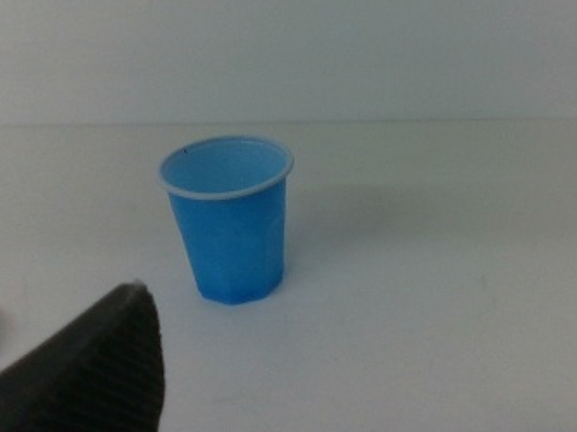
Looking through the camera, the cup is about 449 millimetres away.
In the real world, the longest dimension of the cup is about 93 millimetres.
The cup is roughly 57 millimetres across.
